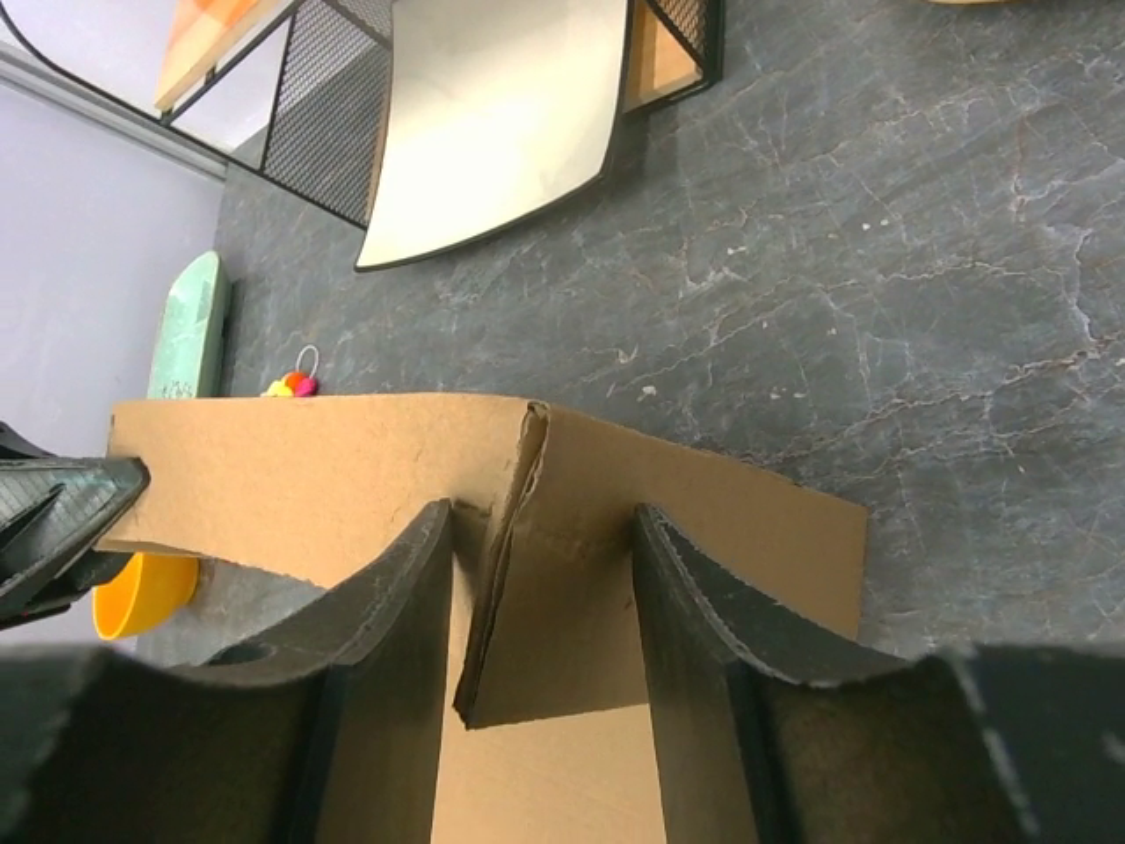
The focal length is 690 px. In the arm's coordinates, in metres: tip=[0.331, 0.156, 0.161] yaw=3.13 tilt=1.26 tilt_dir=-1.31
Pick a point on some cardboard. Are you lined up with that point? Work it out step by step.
Cardboard: pixel (299, 487)
Where the gripper would land if lowered vertically: (550, 519)
Offset right in the image ≈ -0.079 m
Offset up in the image ≈ 0.016 m
Image right, in the arm's axes = (cos(yaw), sin(yaw)) = (cos(3.13), sin(3.13)) = (-1.000, 0.012)
Image up, in the arm's axes = (-sin(yaw), cos(yaw)) = (-0.012, -1.000)
Move = offset right × image right + offset up × image up = -0.079 × (-1.000, 0.012) + 0.016 × (-0.012, -1.000) = (0.079, -0.017) m
New position = tip + move = (0.331, 0.156) + (0.079, -0.017) = (0.410, 0.139) m
Distance to move = √(0.079² + (-0.017)²) = 0.081 m
Lined up (within 0.02 m)? 0.081 ≥ 0.02, so no
